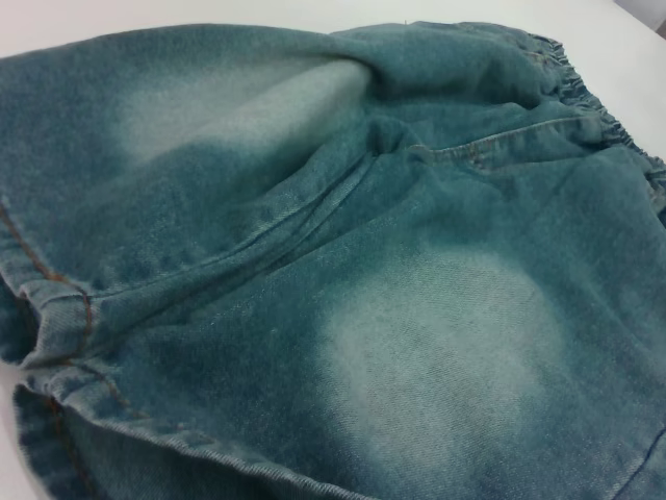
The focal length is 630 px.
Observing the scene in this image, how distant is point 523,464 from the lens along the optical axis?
0.269 meters

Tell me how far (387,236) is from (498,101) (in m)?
0.203

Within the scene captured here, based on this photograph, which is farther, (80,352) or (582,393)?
(582,393)

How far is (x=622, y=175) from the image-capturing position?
42.7 cm

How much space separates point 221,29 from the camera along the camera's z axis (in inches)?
14.14

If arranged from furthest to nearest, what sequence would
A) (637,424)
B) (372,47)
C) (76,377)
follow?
(372,47) → (637,424) → (76,377)

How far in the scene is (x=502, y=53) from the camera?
1.484 feet

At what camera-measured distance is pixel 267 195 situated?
29.8 centimetres

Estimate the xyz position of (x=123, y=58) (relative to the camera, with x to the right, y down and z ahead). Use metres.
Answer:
(-0.108, -0.104, 0.340)

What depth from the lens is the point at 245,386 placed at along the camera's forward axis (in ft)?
0.791

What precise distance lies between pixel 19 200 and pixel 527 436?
241 millimetres

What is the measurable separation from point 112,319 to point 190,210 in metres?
0.068

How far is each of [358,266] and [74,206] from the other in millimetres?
130

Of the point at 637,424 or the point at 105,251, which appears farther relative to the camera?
the point at 637,424

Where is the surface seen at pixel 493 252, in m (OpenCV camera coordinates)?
(0.093, -0.001, 0.354)

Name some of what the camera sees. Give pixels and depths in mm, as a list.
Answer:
- shorts (343, 270): 293 mm
- ruffled waistband (583, 89): 520 mm

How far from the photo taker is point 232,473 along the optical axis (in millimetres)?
218

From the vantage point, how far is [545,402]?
29.6 cm
